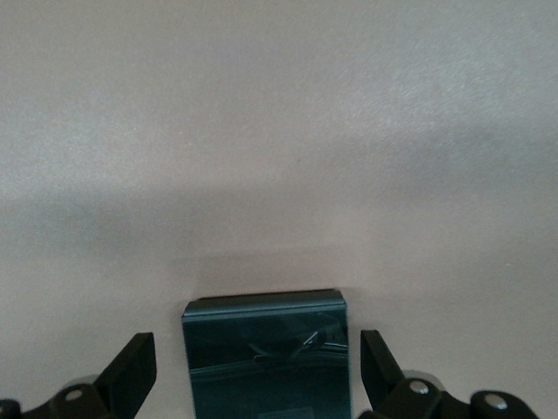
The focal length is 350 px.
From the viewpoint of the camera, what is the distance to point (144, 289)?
165 millimetres

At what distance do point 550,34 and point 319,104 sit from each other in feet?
0.339

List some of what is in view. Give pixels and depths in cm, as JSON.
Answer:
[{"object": "black phone", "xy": [266, 358], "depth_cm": 15.1}]

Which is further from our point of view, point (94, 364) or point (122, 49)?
point (94, 364)

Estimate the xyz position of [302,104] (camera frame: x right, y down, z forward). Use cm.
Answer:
(1.0, -4.6, 15.4)

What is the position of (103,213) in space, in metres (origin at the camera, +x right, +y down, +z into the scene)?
(-0.081, 0.002, 0.160)

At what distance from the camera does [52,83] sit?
15.2 centimetres

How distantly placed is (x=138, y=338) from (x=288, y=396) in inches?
2.73

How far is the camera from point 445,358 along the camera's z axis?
170 mm

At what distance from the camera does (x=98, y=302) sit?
16.6cm

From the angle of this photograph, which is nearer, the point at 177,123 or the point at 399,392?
the point at 399,392

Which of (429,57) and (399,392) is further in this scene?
(429,57)

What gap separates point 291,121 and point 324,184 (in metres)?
0.032

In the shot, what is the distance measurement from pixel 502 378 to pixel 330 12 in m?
0.192

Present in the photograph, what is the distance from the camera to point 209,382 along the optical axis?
0.152m

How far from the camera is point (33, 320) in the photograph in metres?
0.167

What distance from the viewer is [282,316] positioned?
0.487ft

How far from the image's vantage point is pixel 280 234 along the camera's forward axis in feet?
0.529
